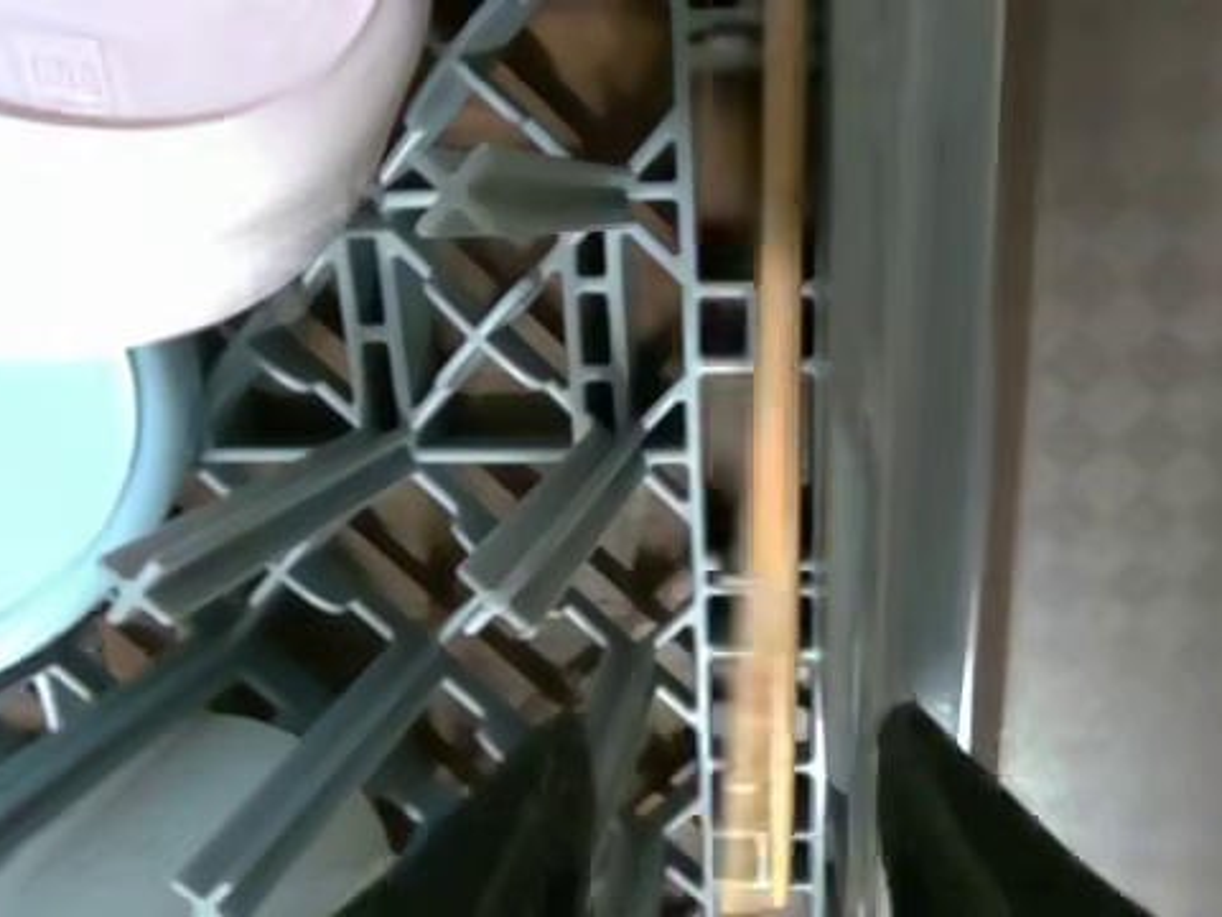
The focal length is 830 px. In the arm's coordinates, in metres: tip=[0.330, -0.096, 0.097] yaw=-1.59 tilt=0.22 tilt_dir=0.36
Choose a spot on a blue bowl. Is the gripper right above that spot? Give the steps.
Blue bowl: pixel (1, 513)
Going straight down, the gripper lands at: (748, 510)
Gap right in the picture ≈ -0.113 m
Gap up in the picture ≈ 0.016 m
Picture right, in the arm's axes = (cos(yaw), sin(yaw)) = (cos(-1.59), sin(-1.59)) = (-0.019, -1.000)
Picture up, in the arm's axes = (-sin(yaw), cos(yaw)) = (1.000, -0.019)
Move = gap right × picture right + gap up × picture up = -0.113 × (-0.019, -1.000) + 0.016 × (1.000, -0.019) = (0.018, 0.113) m
New position = tip + move = (0.330, -0.096) + (0.018, 0.113) = (0.348, 0.017) m
Distance to move = √(0.018² + 0.113²) = 0.114 m
Lined up (within 0.02 m)? 0.114 ≥ 0.02, so no
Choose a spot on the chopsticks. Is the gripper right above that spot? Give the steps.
Chopsticks: pixel (777, 459)
Going straight down, the gripper lands at: (748, 510)
Gap right in the picture ≈ 0.006 m
Gap up in the picture ≈ 0.012 m
Picture right, in the arm's axes = (cos(yaw), sin(yaw)) = (cos(-1.59), sin(-1.59)) = (-0.019, -1.000)
Picture up, in the arm's axes = (-sin(yaw), cos(yaw)) = (1.000, -0.019)
Move = gap right × picture right + gap up × picture up = 0.006 × (-0.019, -1.000) + 0.012 × (1.000, -0.019) = (0.012, -0.006) m
New position = tip + move = (0.330, -0.096) + (0.012, -0.006) = (0.342, -0.102) m
Distance to move = √(0.012² + (-0.006)²) = 0.013 m
Lined up (within 0.02 m)? 0.013 < 0.02, so yes
